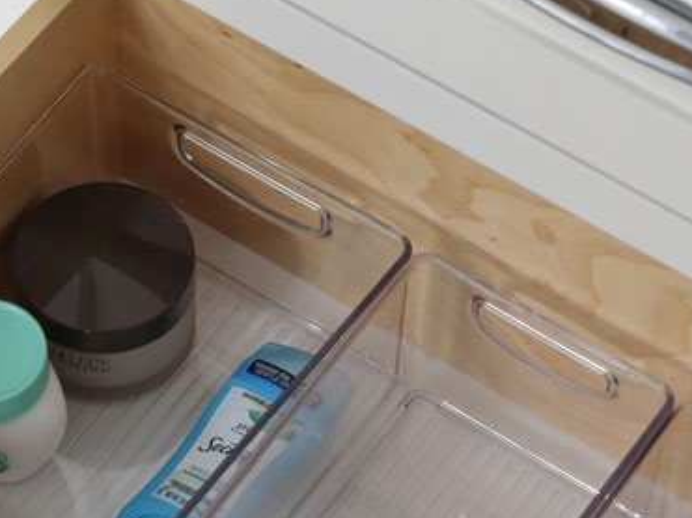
i wonder if the gray plastic jar with lid at pixel column 109, row 284 is wider than 0.04 metres
[a] No [b] Yes
b

From the camera, how far is the gray plastic jar with lid at pixel column 109, row 284?
[a] 2.10 metres [b] 1.37 metres
b

